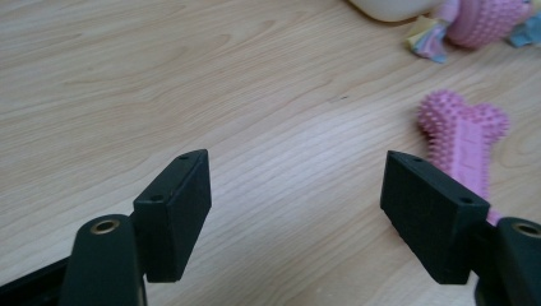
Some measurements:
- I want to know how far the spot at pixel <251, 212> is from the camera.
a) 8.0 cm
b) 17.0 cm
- b) 17.0 cm
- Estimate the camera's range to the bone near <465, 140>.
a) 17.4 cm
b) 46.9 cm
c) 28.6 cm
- a) 17.4 cm
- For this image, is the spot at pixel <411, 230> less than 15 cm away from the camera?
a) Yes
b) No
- a) Yes
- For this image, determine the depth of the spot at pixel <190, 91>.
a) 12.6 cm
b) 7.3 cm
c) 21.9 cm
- c) 21.9 cm
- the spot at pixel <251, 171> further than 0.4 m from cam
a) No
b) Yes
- a) No
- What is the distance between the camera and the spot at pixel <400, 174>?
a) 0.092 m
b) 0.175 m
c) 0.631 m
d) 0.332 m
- a) 0.092 m
